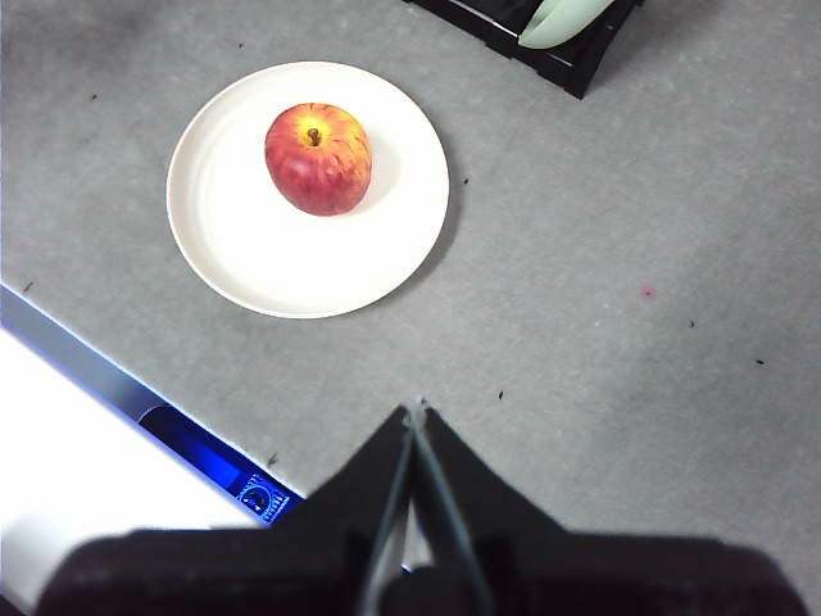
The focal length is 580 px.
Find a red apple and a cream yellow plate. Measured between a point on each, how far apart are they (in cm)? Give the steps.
Red apple: at (320, 159), depth: about 36.9 cm
Cream yellow plate: at (257, 257), depth: about 42.1 cm
Gap in the image plane: about 8.0 cm
Depth gap = 42.1 - 36.9 = 5.2 cm
Total distance = sqrt(gap in the image plane^2 + depth gap^2) = sqrt(8.0^2 + 5.2^2) = 9.5 cm
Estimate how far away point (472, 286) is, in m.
0.427
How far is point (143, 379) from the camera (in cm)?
40.3
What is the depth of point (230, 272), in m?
0.414
